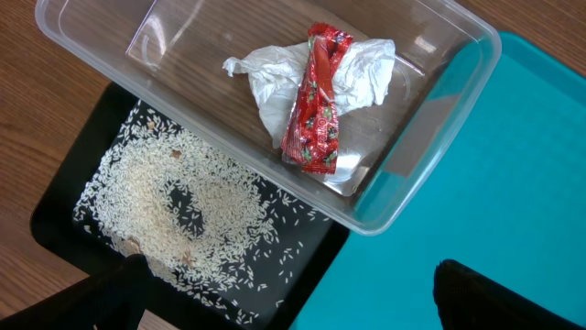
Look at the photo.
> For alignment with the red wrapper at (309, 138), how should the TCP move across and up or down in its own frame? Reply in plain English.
It's 1.4 cm right and 2.4 cm down.
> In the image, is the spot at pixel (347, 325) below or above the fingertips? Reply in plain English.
In the image, the spot at pixel (347, 325) is below the fingertips.
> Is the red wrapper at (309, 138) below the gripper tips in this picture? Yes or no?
No.
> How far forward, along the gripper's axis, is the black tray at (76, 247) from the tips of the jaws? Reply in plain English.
Something like 17.1 cm.
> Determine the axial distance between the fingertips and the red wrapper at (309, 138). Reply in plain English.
The red wrapper at (309, 138): 18.3 cm.
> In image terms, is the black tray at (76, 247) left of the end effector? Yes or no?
Yes
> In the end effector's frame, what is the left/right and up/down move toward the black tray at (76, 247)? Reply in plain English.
The gripper should go 23.0 cm left and 14.2 cm down.
